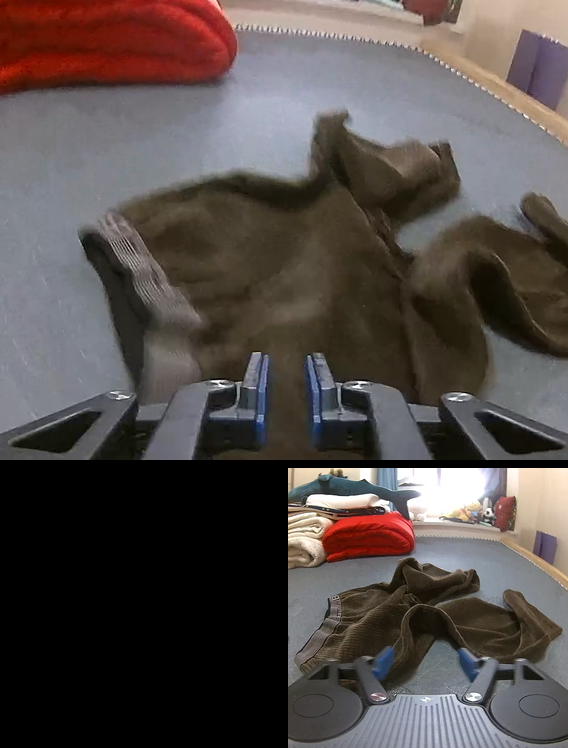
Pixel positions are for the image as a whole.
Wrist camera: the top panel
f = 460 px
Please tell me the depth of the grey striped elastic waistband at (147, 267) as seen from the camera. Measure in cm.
41.1 centimetres.
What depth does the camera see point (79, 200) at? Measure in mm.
The depth is 502 millimetres.
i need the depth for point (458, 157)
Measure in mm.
That's 815 millimetres.
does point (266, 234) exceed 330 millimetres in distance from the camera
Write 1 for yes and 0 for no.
1
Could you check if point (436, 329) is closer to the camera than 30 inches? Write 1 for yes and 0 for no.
1
